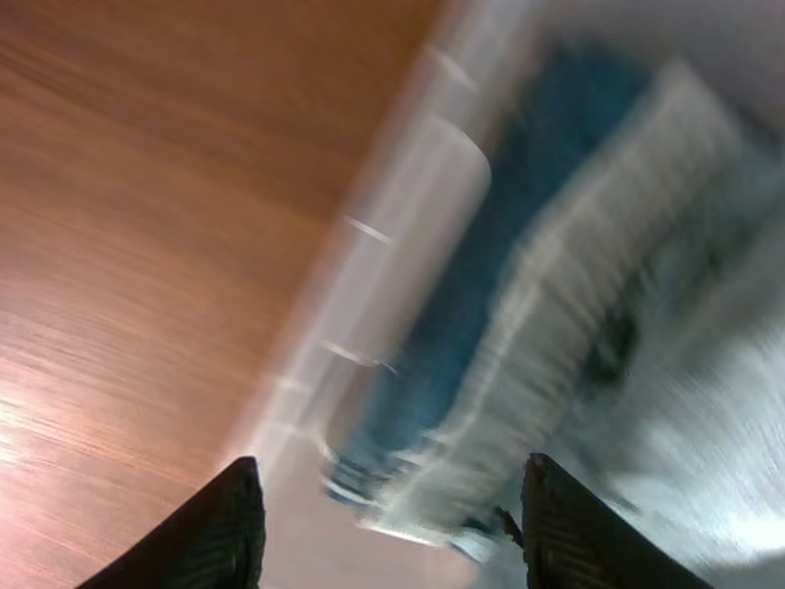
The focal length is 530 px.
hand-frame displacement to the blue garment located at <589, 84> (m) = right: 0.10 / up: 0.05 / forward: 0.22
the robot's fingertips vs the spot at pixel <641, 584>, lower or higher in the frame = higher
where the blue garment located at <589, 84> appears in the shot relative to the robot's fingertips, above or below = above
